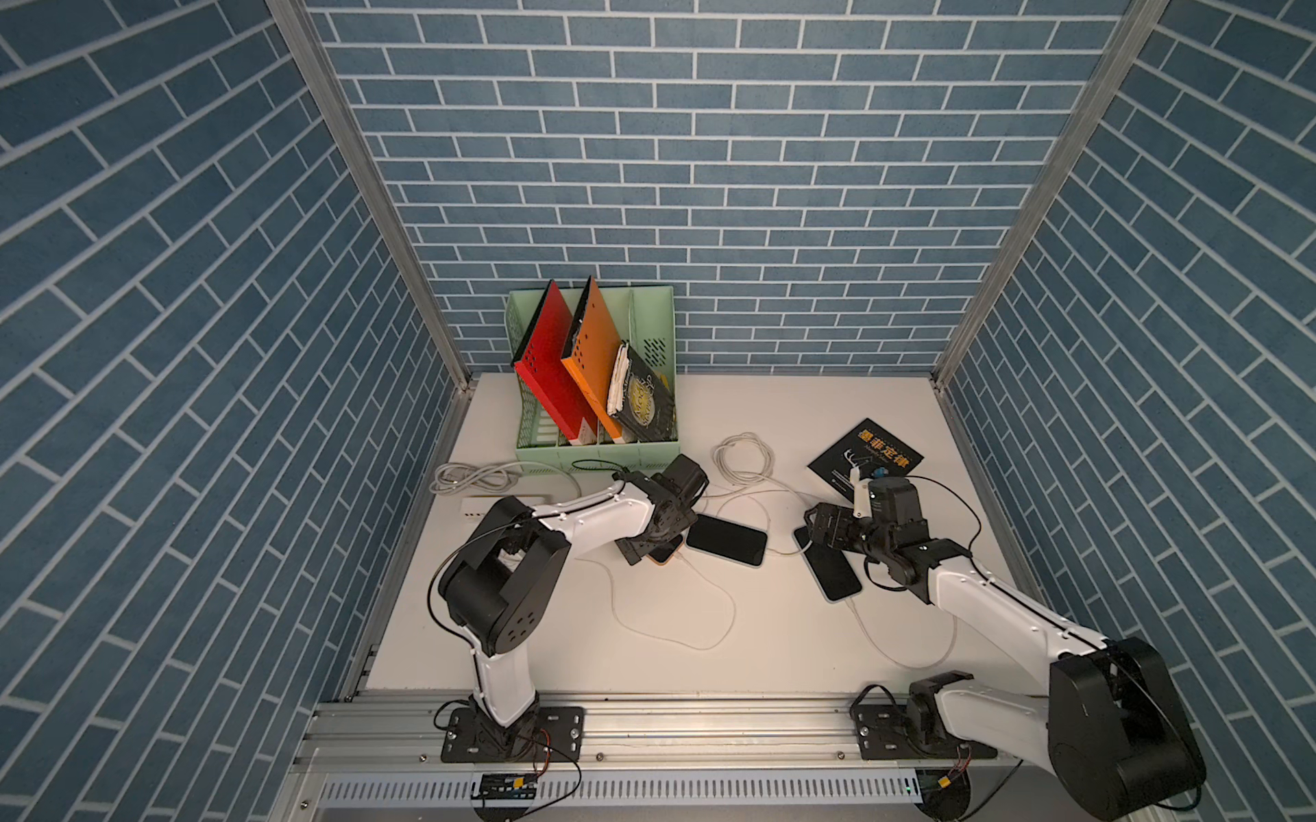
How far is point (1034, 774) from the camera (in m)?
0.698
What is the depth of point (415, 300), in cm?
105.9
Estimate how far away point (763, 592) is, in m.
0.918
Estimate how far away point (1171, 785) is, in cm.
41.2
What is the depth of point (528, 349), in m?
0.857
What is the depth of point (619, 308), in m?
1.045
